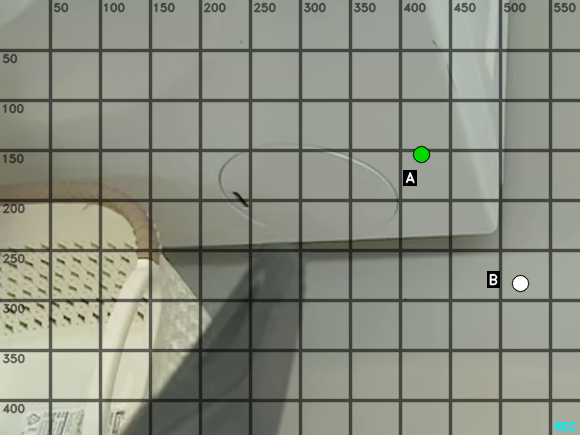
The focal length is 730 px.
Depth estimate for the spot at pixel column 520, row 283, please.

Around 46.4 cm

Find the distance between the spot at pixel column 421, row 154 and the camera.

Around 39.4 cm

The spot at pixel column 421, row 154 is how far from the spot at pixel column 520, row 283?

Around 13.2 cm

